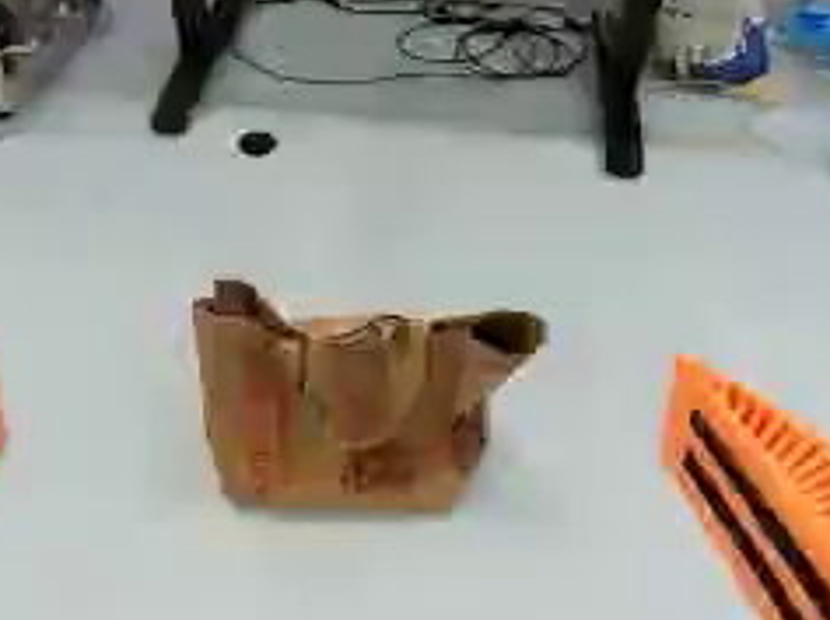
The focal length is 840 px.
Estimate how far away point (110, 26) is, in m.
1.947
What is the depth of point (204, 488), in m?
1.075
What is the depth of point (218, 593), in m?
0.977
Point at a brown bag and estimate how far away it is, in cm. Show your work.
Pixel: (355, 411)
Endpoints: (205, 388), (484, 419)
Span in pixels = √((484 - 205)² + (419 - 388)²) = 281 px
Actual span ≈ 33.6 cm
Distance = focal length × actual span / span in pixels = 840 × 33.6 / 281 = 100.4 cm
